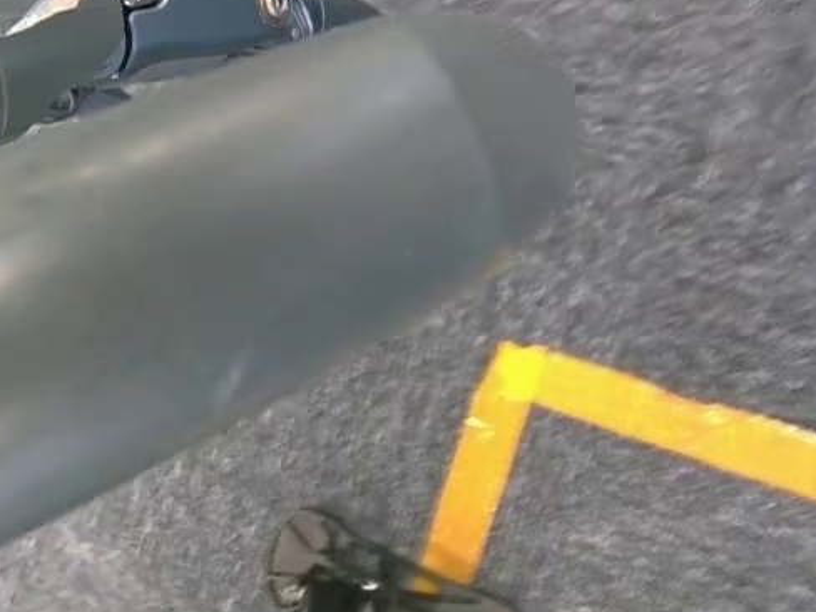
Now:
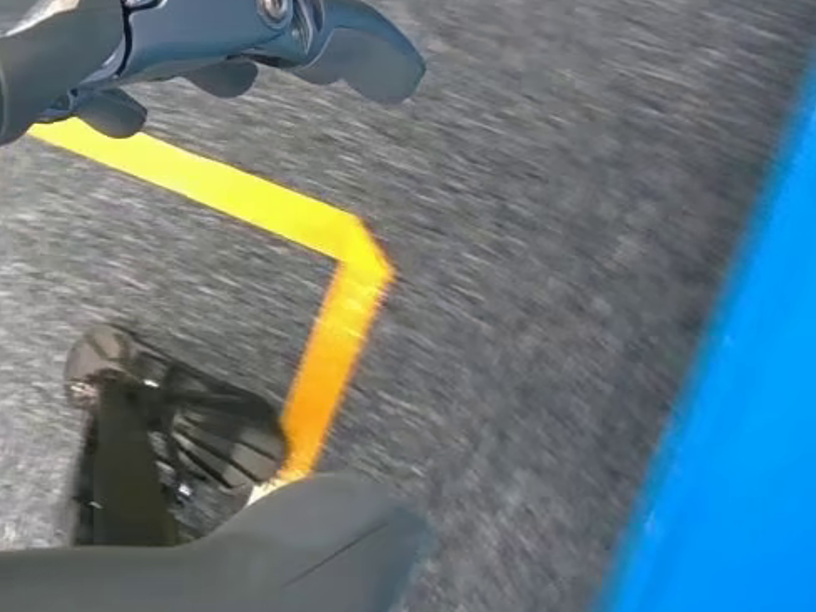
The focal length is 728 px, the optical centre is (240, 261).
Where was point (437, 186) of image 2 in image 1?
[562, 292]
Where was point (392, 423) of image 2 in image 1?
[538, 562]
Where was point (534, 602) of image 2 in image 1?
out of view
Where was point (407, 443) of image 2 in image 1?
[559, 586]
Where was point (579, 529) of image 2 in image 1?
out of view
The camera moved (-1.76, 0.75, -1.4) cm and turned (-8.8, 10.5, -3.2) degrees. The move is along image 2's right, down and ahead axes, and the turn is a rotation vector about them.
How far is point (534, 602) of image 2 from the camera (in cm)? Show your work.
Match in image 1: out of view, so can't triangulate
Estimated depth ≈ 50.6 cm
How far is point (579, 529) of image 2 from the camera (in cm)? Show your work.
Match in image 1: out of view, so can't triangulate
Estimated depth ≈ 49.1 cm
